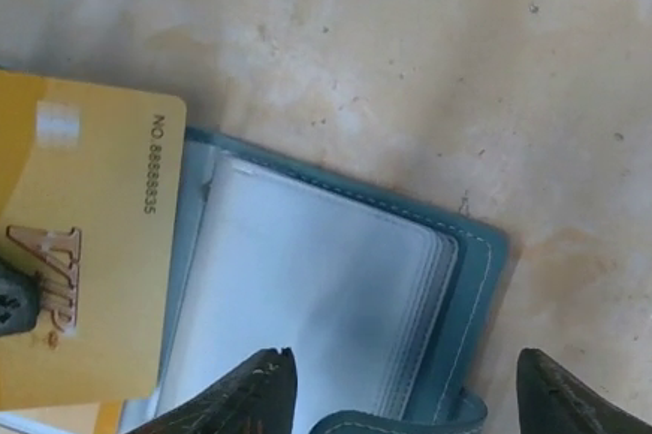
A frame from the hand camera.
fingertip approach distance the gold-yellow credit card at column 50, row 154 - 0.04 metres.
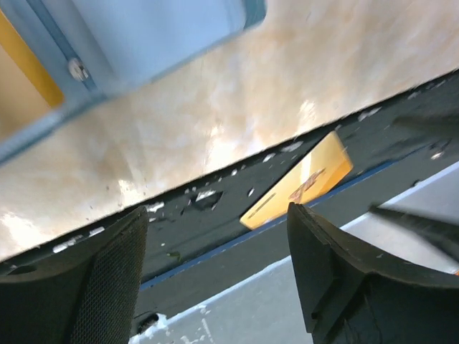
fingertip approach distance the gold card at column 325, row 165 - 0.06 metres.
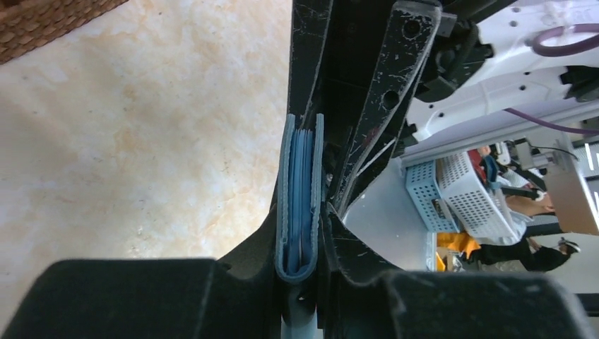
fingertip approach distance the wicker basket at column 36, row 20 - 0.11 metres.
